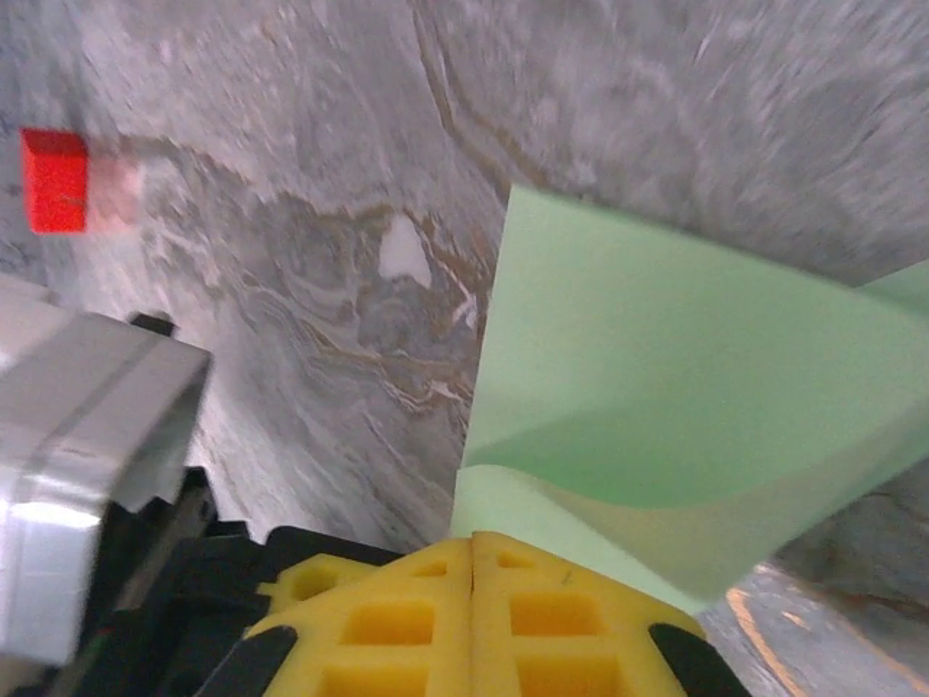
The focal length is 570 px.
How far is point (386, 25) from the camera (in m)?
0.140
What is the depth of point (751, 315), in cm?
8.6
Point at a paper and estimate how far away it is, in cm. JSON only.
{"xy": [688, 398], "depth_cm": 9.5}
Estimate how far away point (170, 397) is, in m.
0.091
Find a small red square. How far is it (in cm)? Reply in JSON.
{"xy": [52, 153], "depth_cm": 34.5}
